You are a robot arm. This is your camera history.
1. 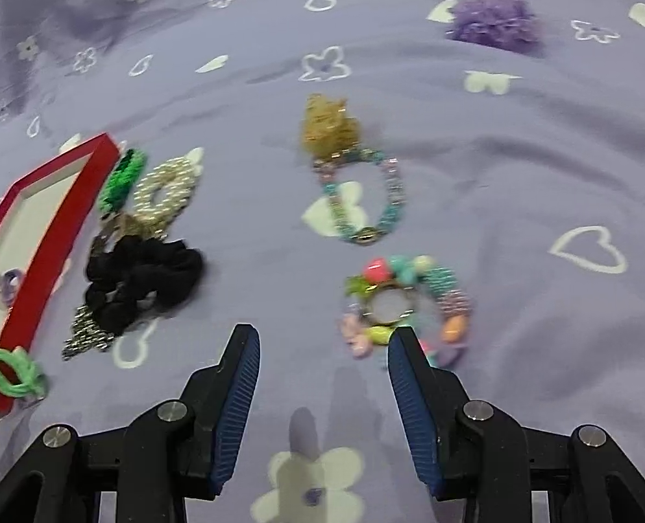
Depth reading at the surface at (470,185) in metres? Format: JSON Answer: {"estimate_m": 0.20}
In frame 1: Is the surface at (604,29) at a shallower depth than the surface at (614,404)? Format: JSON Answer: {"estimate": false}
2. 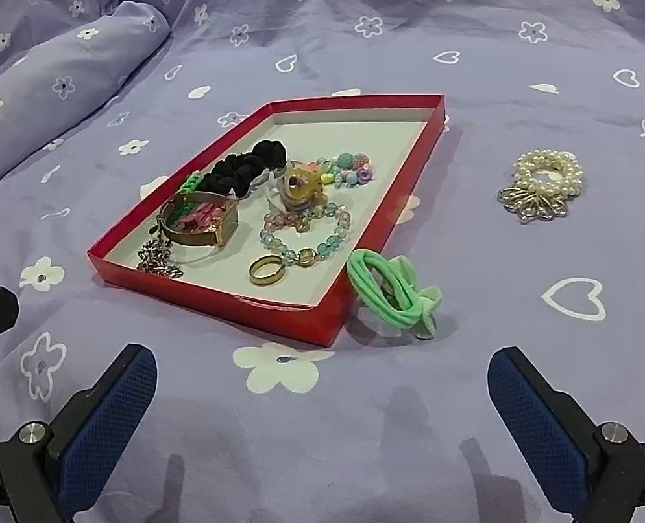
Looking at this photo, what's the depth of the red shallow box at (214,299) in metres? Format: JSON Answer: {"estimate_m": 0.21}
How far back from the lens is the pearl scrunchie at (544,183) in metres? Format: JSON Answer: {"estimate_m": 0.26}
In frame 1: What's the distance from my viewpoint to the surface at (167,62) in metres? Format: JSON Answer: {"estimate_m": 0.41}
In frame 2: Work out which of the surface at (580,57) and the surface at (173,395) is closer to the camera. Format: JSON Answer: {"estimate": "surface at (173,395)"}
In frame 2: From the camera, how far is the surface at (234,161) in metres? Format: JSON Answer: {"estimate_m": 0.36}
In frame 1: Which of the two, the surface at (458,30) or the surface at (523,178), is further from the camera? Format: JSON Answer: {"estimate": "surface at (458,30)"}
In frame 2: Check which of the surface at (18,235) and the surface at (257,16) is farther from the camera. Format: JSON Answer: {"estimate": "surface at (257,16)"}
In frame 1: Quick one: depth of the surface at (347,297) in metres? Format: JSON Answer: {"estimate_m": 0.19}
